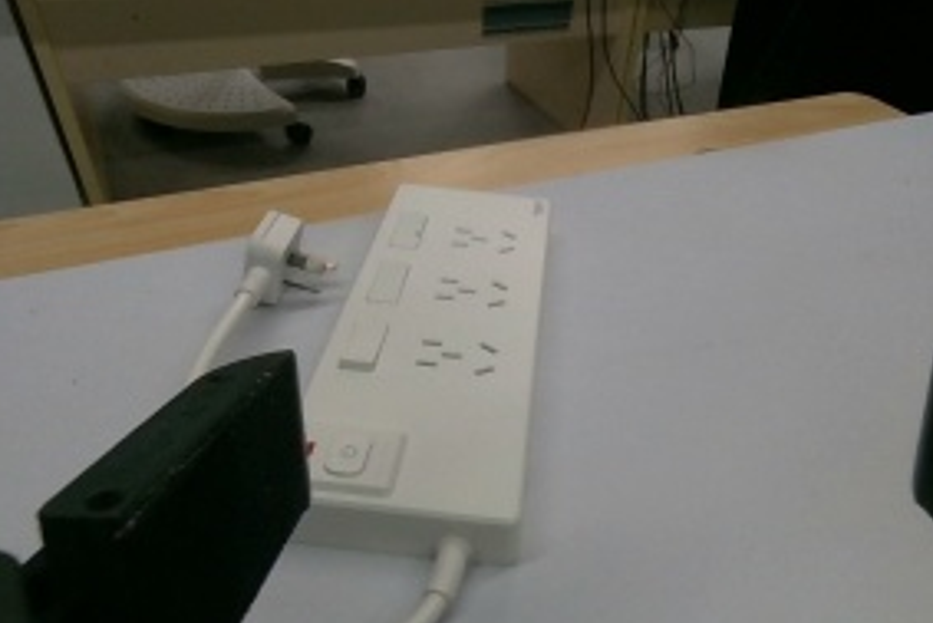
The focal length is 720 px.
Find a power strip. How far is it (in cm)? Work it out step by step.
Pixel: (420, 390)
Edges: (321, 361), (531, 381)
Size in the image = √((531 − 321)² + (381 − 361)²) = 211 px
True size ≈ 8.4 cm
Depth = focal length × true size / size in the image = 720 × 8.4 / 211 = 28.7 cm
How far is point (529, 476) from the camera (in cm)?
28.1
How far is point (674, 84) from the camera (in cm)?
183.1
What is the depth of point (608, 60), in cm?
165.9
